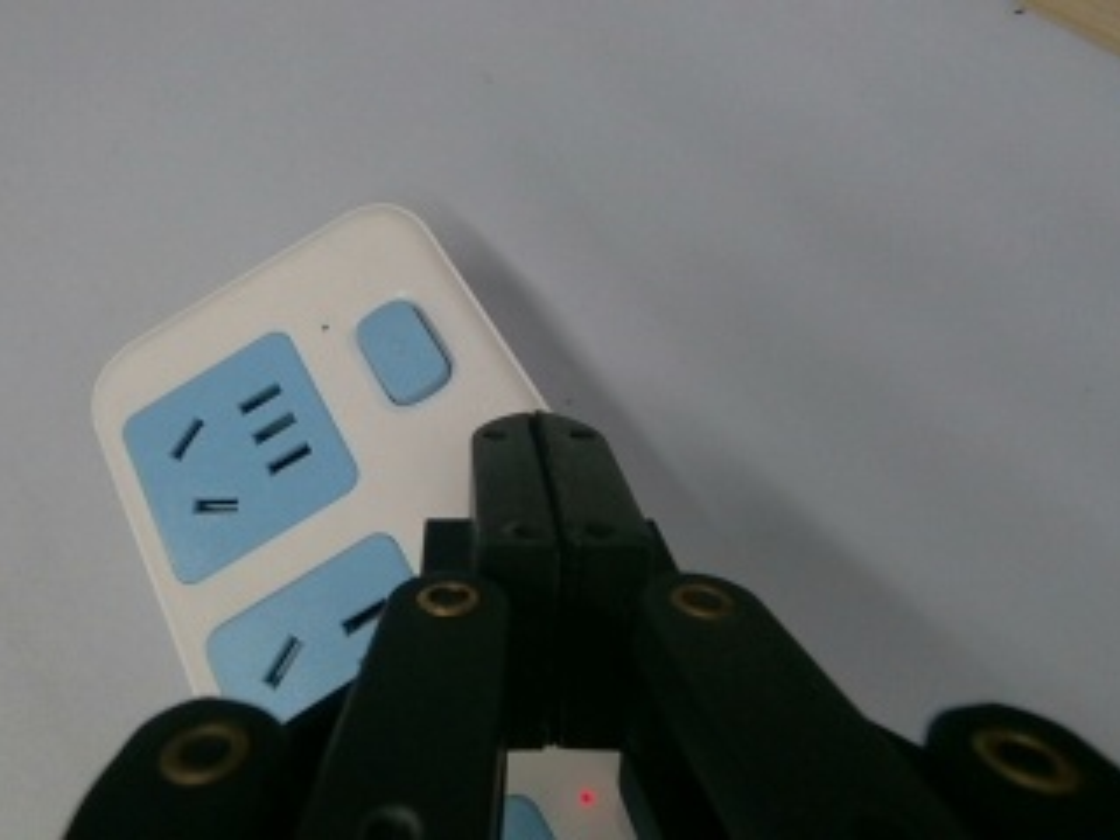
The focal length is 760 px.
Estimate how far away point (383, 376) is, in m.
0.125
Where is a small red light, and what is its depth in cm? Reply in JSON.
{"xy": [586, 799], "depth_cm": 8.0}
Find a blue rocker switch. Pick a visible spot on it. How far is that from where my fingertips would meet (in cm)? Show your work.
Where the fingertips would meet: pixel (514, 464), depth: about 11.2 cm
Blue rocker switch: pixel (404, 355), depth: about 12.6 cm
Ahead = object depth - fingertip depth = 12.6 - 11.2 = 1.4 cm
Right of the fingertips: about -1.7 cm
Down from the fingertips: about -1.7 cm
Total distance = sqrt(ahead^2 + right^2 + down^2) = sqrt(1.4^2 + (-1.7)^2 + (-1.7)^2) = 2.8 cm
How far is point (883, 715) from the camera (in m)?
0.122
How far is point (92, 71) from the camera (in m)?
0.208
